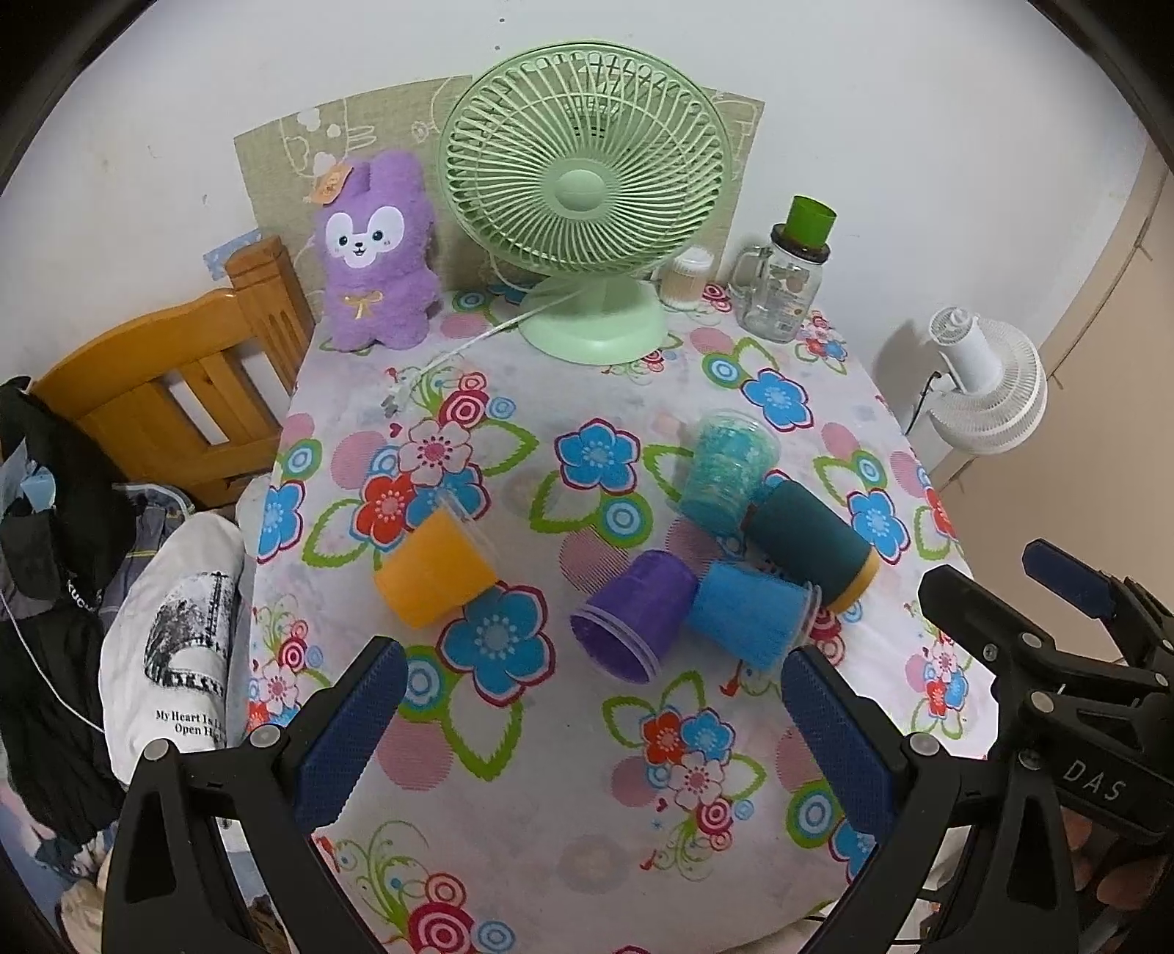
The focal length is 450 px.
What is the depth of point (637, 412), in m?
0.430
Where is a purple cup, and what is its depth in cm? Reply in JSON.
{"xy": [633, 616], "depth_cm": 26.2}
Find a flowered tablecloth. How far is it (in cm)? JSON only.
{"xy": [513, 792], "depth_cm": 26.1}
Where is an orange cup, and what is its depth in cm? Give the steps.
Location: (434, 577)
Opposite edges: (407, 535), (466, 604)
Apparent span = sqrt((466 - 407)^2 + (604 - 535)^2) = 91 px
Real span: about 6.2 cm
Depth = focal length * real span / apparent span = 450 * 6.2 / 91 = 30.7 cm
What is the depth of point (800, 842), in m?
0.246
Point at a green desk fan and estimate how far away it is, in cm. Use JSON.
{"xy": [587, 197], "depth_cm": 25.6}
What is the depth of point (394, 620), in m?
0.314
